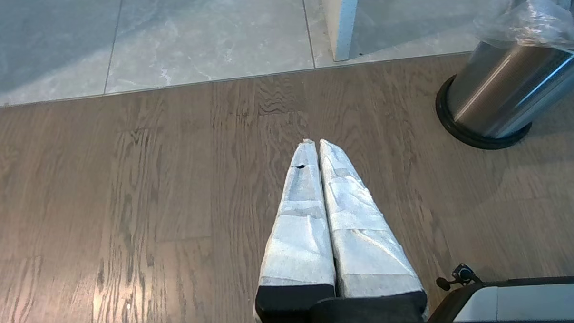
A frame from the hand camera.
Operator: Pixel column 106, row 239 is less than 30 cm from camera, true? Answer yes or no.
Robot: No
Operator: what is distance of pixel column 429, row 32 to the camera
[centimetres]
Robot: 92.6 cm
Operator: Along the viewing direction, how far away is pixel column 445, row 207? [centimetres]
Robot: 69.6 cm
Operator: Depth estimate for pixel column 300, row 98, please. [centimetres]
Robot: 84.6 cm
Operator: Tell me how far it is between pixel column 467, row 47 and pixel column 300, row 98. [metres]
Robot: 0.514 m
